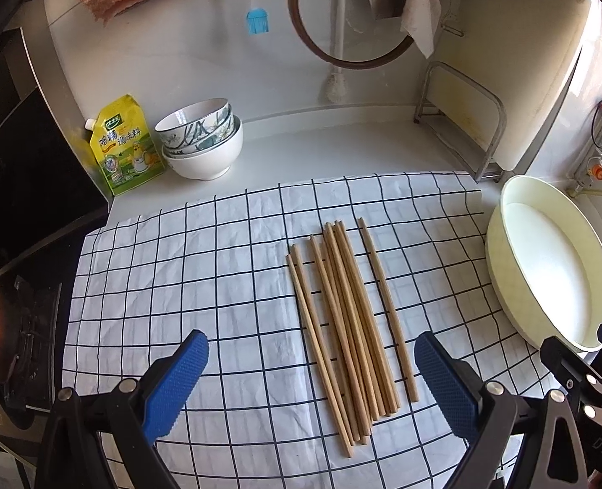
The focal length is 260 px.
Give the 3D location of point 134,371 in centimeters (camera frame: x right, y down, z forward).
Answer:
(-20.3, 14.9, 23.5)

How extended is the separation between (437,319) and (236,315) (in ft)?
0.754

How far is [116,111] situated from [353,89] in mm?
443

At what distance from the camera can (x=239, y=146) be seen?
0.376 m

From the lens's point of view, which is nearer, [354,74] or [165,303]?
[165,303]

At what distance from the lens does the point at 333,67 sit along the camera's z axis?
38.6 cm

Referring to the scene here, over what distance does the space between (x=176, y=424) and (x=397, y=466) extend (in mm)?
235

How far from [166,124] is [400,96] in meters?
0.453

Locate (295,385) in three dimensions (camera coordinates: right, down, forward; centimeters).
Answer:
(-0.6, 13.9, 22.8)

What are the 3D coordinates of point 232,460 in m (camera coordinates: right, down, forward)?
(-0.072, 0.213, 0.183)

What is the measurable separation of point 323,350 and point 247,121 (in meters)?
0.412

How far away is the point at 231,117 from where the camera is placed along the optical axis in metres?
0.346

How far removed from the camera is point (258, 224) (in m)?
0.341

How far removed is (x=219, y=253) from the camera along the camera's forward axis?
1.051 ft

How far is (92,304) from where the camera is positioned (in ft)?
0.927

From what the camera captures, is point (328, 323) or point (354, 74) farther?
point (354, 74)

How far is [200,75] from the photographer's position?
1.122 ft

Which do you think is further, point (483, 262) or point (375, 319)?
point (483, 262)

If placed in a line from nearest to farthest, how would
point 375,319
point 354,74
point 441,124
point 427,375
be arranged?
point 427,375
point 375,319
point 354,74
point 441,124

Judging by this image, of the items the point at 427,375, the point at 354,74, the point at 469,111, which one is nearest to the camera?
the point at 427,375

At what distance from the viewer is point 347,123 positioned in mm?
482

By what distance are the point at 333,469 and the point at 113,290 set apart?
0.359m

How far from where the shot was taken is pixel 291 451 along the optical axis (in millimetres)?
189
